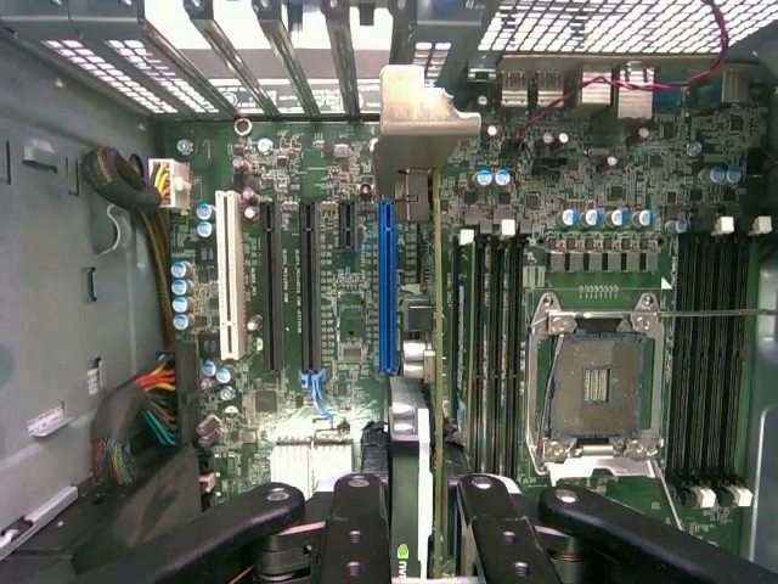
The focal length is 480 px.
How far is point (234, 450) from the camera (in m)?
0.264
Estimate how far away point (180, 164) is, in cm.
23.8
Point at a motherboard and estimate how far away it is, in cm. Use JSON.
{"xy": [598, 250], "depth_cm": 25.8}
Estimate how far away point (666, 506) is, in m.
0.271
